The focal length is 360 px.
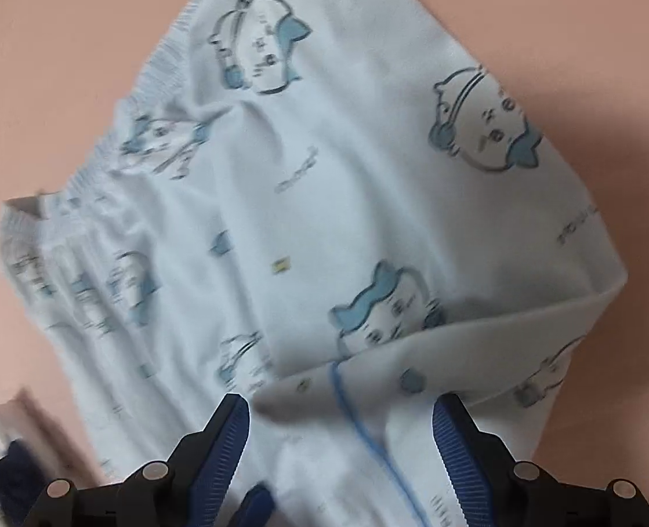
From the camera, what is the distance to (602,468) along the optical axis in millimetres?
102

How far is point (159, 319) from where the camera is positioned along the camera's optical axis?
0.534 feet

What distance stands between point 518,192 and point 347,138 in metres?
0.057

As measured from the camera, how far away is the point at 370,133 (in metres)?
0.110

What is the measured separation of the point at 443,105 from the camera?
0.101m

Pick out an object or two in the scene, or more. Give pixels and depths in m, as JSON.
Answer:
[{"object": "shorts", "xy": [345, 182], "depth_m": 0.118}]

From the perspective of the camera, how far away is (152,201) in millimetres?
153

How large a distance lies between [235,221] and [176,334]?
6.5cm

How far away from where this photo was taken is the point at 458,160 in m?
0.103

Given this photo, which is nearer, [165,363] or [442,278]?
[442,278]

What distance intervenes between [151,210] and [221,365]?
0.260 ft

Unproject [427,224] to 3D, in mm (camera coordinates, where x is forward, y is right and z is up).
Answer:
(109, 32, 13)

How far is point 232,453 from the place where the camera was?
9.2 cm

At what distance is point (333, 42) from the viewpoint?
107 millimetres

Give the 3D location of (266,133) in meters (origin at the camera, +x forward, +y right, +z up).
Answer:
(0.127, -0.022, 0.049)

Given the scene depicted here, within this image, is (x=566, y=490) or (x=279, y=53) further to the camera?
(x=279, y=53)

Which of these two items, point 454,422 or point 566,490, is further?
point 454,422

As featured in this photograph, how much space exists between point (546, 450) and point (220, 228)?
162 mm
